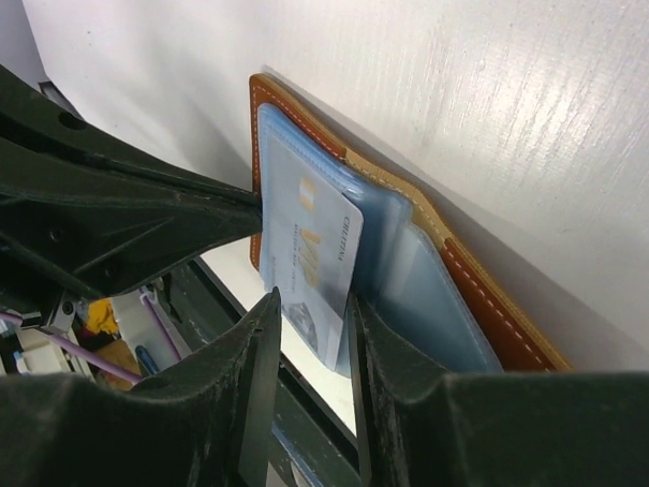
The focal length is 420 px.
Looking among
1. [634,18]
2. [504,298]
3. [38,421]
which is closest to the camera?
[38,421]

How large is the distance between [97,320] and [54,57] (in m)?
2.391

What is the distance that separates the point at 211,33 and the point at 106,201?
0.085 metres

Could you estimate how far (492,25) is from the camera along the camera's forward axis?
88mm

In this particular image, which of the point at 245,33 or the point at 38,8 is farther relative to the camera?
the point at 38,8

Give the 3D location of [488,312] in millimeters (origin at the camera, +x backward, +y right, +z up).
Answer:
(-105, 42, -18)

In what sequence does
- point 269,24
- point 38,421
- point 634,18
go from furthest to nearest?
1. point 269,24
2. point 634,18
3. point 38,421

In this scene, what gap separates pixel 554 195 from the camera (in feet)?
0.298

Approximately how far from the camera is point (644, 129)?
74 mm

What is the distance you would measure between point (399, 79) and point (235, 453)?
0.317 ft

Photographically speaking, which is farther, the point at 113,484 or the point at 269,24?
the point at 269,24

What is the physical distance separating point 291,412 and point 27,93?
22.3cm

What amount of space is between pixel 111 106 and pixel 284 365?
0.251 metres

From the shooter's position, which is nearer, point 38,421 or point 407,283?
point 38,421

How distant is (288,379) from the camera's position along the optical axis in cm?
27.3

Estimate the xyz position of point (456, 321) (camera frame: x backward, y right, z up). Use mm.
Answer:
(-110, 35, -21)

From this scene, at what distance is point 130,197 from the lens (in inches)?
6.21

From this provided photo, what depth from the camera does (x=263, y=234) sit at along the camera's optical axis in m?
0.183

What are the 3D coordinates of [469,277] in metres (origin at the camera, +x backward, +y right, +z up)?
(-0.107, 0.037, -0.009)

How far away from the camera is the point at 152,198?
6.36 inches

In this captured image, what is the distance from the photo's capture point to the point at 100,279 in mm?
185

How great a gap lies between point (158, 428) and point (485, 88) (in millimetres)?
92

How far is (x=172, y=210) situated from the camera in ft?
0.555
